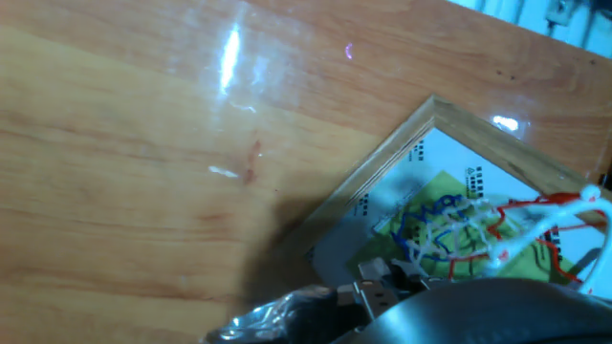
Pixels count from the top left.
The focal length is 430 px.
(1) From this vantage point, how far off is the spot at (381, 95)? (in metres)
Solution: I'd say 0.486 meters.
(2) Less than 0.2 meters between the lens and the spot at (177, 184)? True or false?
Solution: False
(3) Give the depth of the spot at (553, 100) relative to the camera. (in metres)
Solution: Its depth is about 0.512 meters.
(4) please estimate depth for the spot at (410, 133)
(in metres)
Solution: Roughly 0.472 meters from the viewpoint.
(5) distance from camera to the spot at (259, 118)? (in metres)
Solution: 0.473 meters, roughly.
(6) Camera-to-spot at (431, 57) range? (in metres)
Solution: That's 0.488 meters.
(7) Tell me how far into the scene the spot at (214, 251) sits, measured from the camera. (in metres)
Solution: The depth is 0.485 meters.
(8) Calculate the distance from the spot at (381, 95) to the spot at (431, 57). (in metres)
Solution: That's roughly 0.071 meters.
